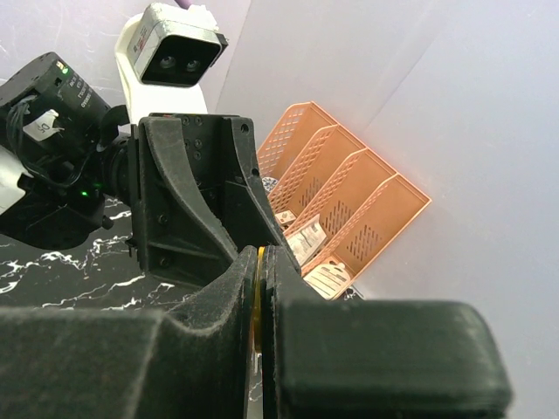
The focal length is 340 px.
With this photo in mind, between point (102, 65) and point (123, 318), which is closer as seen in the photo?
point (123, 318)

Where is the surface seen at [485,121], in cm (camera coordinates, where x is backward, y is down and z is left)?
(-58.2, -15.6, -35.0)

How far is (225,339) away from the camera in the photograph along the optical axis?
6.2cm

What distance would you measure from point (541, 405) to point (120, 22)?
3.492ft

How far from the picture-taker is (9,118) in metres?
0.210

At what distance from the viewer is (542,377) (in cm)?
61.5

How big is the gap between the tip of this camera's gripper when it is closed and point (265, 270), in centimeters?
3.0

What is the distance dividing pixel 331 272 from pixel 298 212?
0.173 metres

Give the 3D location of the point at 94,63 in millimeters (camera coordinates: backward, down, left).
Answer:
(-670, -295, 365)

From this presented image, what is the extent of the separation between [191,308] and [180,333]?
0.041 m

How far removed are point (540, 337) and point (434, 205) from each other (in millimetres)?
291

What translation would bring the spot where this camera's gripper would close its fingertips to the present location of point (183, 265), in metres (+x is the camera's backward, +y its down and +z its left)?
(-0.066, 0.017, 0.052)

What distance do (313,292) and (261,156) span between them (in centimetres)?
67.9

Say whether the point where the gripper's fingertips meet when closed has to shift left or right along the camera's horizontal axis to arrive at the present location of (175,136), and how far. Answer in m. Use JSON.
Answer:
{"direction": "left", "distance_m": 0.052}

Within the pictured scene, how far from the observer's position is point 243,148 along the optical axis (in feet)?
0.765

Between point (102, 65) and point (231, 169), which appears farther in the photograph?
point (102, 65)

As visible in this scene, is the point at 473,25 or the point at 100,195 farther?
the point at 473,25

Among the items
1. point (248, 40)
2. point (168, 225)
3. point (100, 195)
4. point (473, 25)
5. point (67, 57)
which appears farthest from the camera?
point (248, 40)

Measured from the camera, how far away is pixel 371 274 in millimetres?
796

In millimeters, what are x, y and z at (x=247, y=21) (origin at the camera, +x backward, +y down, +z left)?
(-840, -472, 80)

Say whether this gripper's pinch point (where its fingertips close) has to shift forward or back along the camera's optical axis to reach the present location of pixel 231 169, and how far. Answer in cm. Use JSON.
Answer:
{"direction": "forward", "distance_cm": 8.2}

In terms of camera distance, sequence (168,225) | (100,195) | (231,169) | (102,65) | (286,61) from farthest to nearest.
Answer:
(286,61), (102,65), (100,195), (231,169), (168,225)

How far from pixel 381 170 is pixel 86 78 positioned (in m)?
0.617

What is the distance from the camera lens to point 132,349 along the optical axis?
0.105 feet

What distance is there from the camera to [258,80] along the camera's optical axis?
0.867 meters

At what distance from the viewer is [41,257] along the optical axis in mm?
549

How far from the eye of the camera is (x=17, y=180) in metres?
0.243
